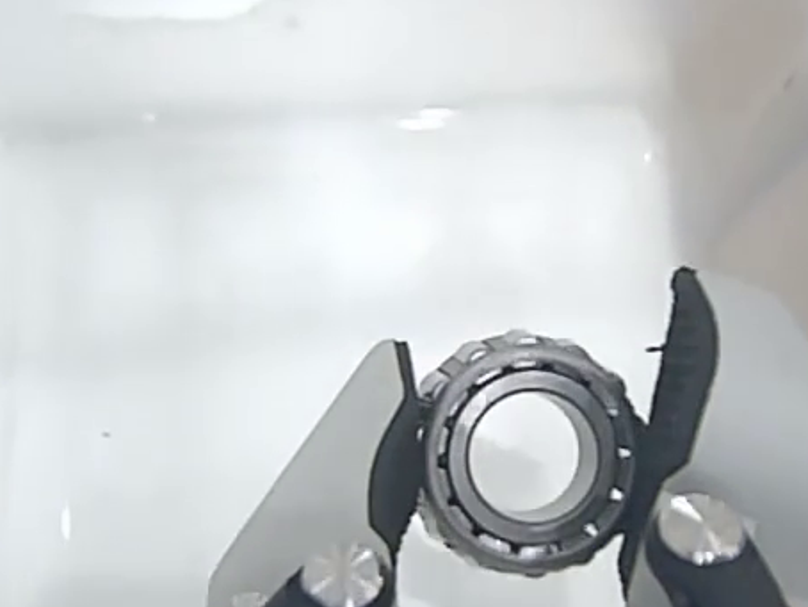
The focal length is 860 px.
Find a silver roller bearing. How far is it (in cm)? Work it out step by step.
Position in the image: (500, 371)
Edges: (527, 333), (530, 573)
Size in the image = √((530 - 527)² + (573 - 333)²) = 240 px
Physical size ≈ 3.4 cm
Depth = focal length · physical size / size in the image = 860 · 3.4 / 240 = 12.2 cm
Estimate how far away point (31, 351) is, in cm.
19.0
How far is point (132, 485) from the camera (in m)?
0.19
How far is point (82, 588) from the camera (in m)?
0.18
